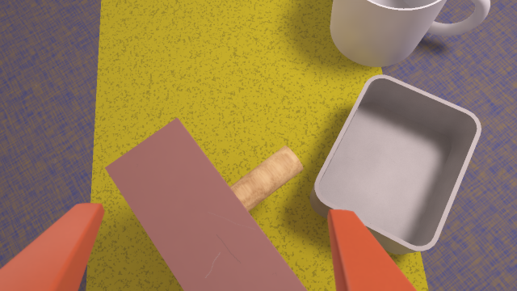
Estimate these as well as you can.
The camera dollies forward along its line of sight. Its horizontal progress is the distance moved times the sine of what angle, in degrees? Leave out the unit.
19
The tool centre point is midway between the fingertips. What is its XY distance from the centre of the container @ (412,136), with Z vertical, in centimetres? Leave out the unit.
12
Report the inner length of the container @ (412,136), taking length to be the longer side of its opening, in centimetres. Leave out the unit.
10
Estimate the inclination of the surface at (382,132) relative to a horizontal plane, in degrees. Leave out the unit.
0
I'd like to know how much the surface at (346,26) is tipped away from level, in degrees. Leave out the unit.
89
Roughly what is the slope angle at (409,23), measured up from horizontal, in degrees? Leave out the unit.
90
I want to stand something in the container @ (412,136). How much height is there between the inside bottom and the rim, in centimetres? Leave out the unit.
4
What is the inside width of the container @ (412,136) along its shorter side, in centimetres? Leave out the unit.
8
